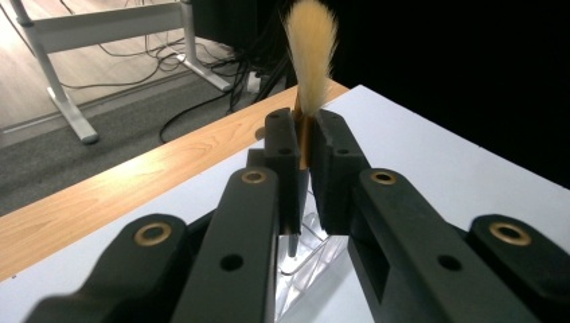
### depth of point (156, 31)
157.5 centimeters

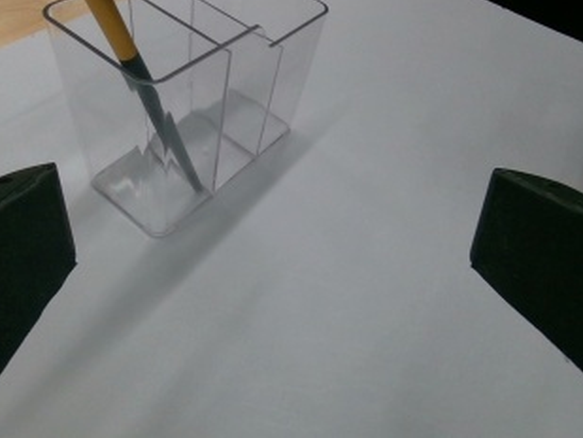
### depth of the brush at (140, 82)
13.3 centimeters

